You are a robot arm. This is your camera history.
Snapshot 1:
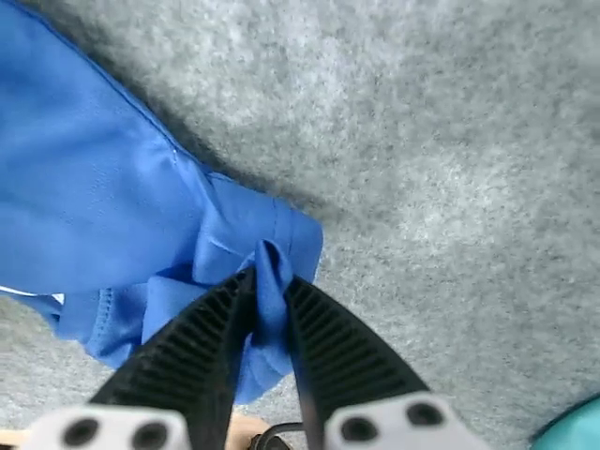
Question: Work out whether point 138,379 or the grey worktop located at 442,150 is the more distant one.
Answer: The grey worktop located at 442,150.

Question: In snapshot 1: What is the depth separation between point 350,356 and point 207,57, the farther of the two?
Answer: ~3.6 cm.

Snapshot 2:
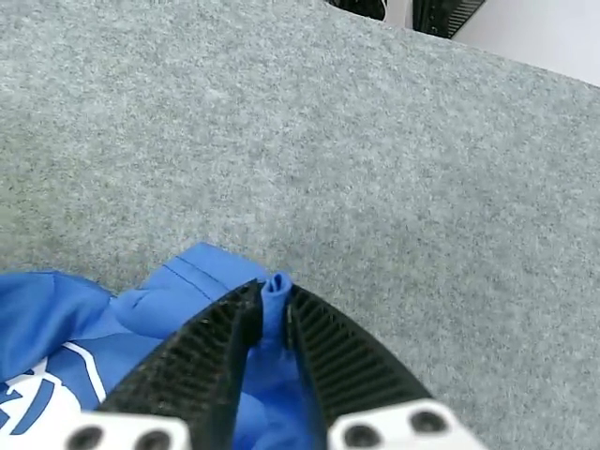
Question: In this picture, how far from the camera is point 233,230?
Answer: ~29.0 cm.

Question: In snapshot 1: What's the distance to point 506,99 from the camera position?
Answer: ~13.1 cm.

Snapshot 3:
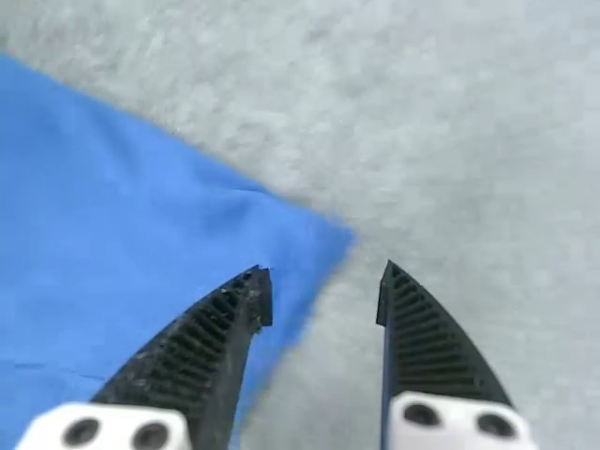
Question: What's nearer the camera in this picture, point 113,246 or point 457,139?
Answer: Point 113,246.

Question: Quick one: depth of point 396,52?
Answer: ~24.3 cm.

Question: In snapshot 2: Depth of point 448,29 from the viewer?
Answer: ~85.5 cm.

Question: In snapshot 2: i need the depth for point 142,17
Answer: ~31.0 cm.

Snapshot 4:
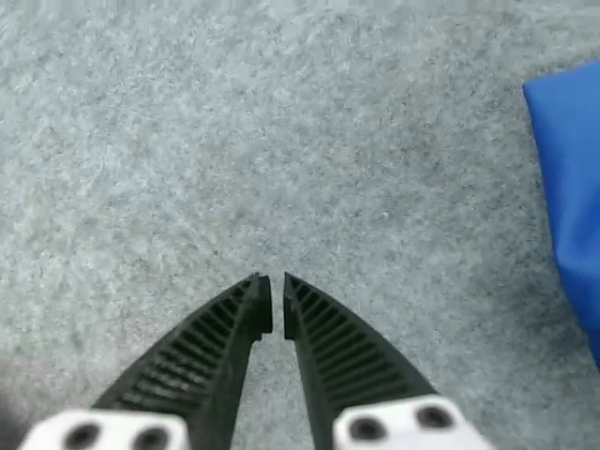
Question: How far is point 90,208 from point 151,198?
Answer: ~4.5 cm.

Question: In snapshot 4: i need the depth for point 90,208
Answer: ~26.7 cm.

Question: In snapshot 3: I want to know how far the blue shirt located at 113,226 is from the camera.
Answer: ~21.3 cm.

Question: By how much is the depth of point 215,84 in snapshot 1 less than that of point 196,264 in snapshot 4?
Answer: 10.6 cm.

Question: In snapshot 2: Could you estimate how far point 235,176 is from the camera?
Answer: ~29.8 cm.

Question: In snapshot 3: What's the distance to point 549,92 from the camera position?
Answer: ~26.4 cm.

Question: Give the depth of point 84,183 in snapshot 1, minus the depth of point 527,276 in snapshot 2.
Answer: -17.8 cm.

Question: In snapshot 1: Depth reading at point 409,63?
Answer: ~12.7 cm.

